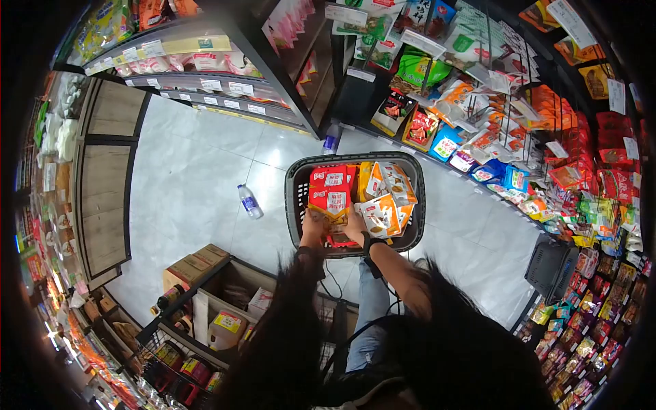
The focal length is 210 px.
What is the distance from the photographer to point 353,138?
3.690 ft

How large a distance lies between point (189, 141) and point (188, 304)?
1.052 m

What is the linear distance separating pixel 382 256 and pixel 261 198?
0.943m

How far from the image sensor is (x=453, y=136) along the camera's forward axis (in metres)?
0.869

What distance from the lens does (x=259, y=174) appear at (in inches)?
46.46

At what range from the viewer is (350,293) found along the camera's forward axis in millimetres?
1271

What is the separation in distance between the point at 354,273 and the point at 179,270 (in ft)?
3.443

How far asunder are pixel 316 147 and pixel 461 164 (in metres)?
0.848

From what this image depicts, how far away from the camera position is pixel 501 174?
2.866ft

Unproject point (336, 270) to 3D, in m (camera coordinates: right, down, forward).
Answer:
(0.002, 0.409, 1.358)

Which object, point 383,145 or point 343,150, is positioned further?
point 343,150

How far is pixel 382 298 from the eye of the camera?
27.25 inches

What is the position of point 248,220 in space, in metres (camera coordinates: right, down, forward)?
(-0.538, 0.072, 1.207)

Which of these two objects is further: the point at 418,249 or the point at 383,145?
the point at 418,249

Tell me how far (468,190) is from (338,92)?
0.969 meters

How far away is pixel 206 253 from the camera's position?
1115 mm

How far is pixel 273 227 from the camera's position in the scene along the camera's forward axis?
3.911 ft

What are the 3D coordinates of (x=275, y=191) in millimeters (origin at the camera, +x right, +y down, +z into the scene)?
(-355, -104, 1194)

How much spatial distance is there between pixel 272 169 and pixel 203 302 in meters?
0.830

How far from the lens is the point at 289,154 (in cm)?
118.4
